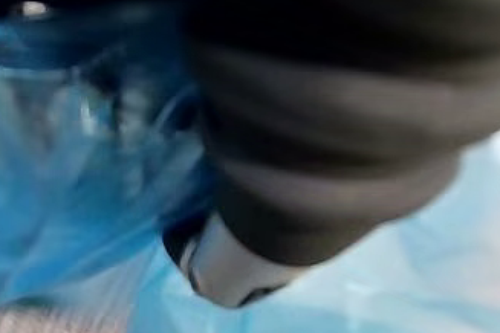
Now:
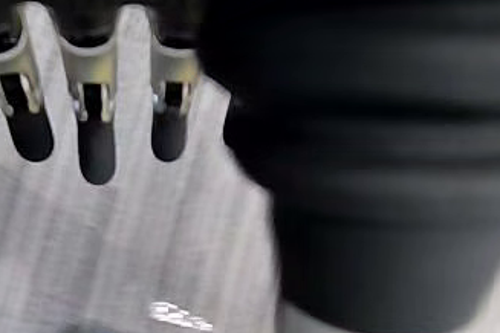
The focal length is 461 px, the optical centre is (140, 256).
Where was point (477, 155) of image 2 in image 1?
on the gripper
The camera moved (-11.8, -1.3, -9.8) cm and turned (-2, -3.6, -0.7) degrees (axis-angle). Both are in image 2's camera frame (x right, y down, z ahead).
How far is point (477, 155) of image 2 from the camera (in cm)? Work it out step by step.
Same point in image 1: it moves with the camera, so can't triangulate
Depth ~ 5.6 cm
